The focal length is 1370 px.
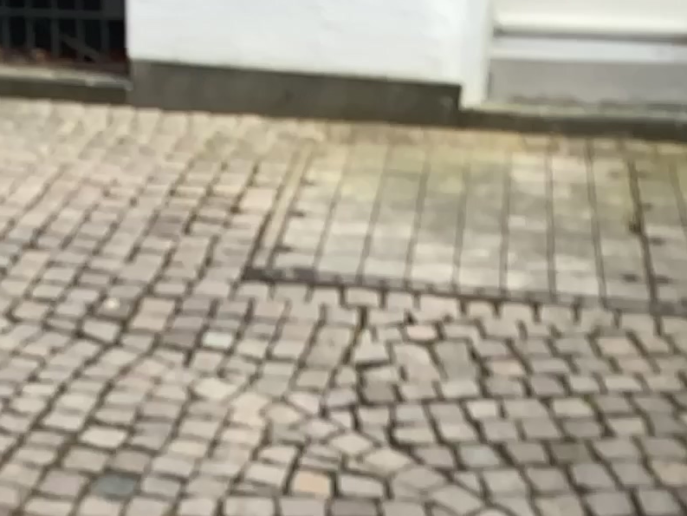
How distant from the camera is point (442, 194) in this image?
171 inches

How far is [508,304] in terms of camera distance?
146 inches

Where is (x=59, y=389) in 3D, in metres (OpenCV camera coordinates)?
(-0.66, 0.31, 3.15)

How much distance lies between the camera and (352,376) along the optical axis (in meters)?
3.31

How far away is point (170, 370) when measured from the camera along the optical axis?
10.8ft

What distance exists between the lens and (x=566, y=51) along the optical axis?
484 cm

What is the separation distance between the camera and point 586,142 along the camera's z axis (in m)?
4.74

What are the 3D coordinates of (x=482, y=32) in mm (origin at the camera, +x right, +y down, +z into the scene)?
(464, -767, 4806)

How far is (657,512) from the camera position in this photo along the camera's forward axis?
283cm

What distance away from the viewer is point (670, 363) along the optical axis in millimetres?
3429

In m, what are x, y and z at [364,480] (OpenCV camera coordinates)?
(0.04, 0.46, 2.86)

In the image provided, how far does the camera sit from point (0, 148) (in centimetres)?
455

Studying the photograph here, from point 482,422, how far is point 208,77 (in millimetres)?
2255
